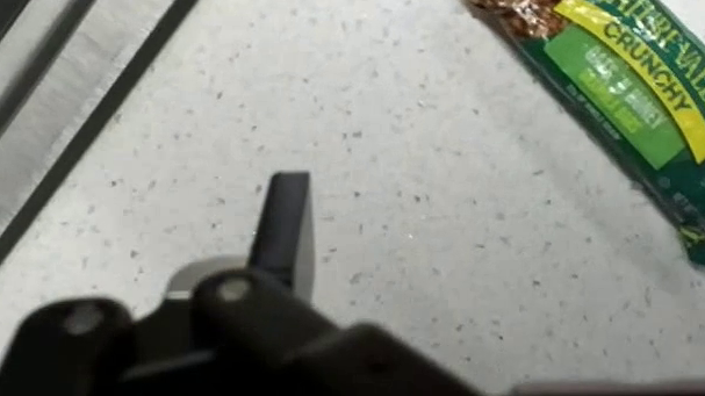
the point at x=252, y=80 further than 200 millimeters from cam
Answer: yes
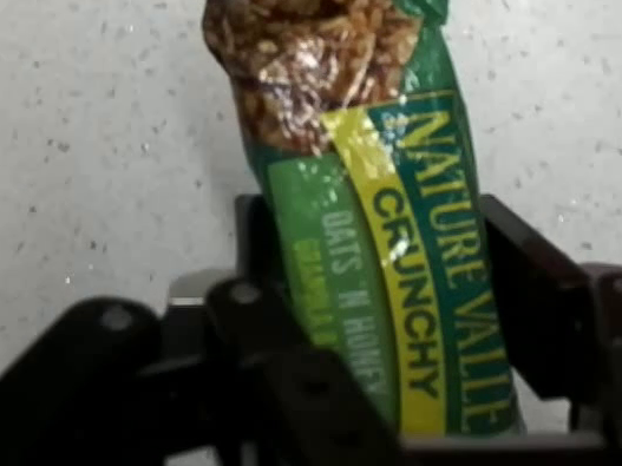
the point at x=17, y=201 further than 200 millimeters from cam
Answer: yes
